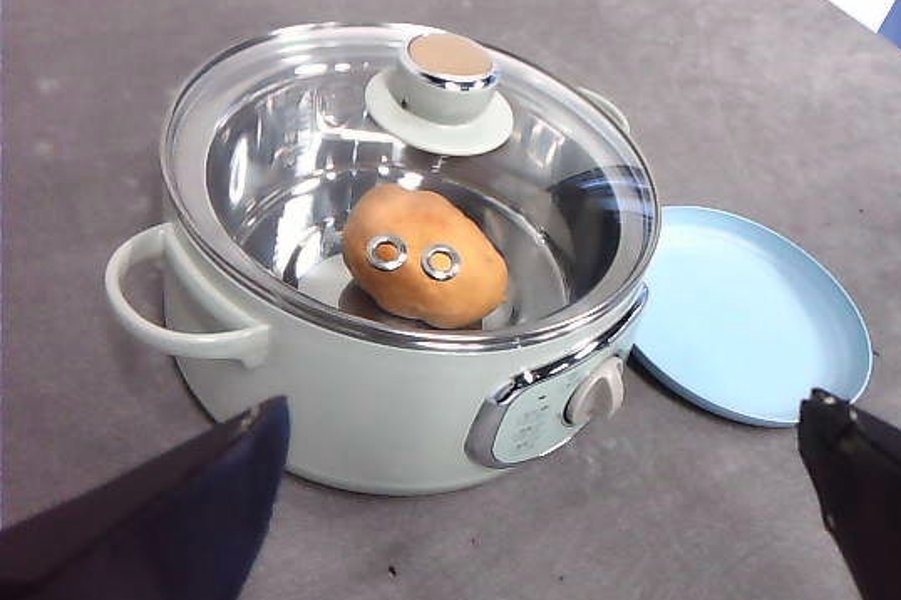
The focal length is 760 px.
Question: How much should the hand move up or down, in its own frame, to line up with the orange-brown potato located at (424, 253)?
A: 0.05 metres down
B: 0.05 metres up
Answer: A

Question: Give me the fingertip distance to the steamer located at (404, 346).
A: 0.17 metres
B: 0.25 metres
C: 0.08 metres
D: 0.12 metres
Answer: A

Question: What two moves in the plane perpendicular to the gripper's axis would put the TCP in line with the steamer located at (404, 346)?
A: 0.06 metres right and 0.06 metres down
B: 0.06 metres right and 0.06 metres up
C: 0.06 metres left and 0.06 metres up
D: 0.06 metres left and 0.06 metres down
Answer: D

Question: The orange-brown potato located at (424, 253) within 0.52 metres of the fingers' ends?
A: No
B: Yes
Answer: B

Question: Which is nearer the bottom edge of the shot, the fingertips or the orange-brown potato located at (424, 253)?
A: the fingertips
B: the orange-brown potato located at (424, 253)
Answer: A

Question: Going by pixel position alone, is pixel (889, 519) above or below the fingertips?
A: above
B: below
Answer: B

